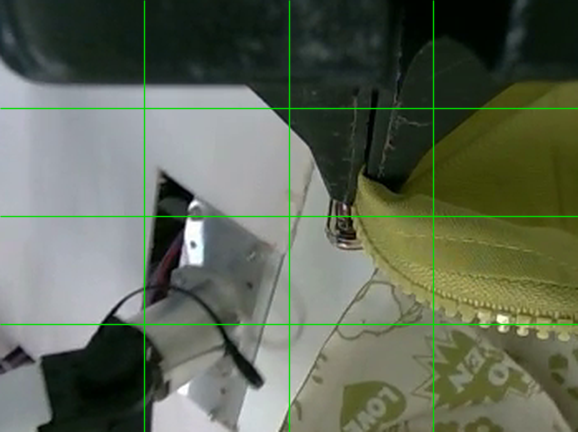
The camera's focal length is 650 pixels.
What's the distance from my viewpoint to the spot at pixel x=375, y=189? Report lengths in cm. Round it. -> 13
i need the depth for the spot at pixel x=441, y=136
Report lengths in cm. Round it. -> 10
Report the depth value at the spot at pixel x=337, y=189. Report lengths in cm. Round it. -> 14
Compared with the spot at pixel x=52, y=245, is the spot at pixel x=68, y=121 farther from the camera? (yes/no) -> no
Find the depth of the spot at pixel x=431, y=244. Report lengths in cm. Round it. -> 13
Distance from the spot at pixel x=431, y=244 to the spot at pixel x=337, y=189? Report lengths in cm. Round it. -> 2
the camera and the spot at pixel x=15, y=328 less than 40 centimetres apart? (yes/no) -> no
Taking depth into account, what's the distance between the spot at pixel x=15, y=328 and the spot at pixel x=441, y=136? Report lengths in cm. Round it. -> 77
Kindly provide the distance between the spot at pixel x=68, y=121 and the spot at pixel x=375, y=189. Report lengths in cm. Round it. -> 50
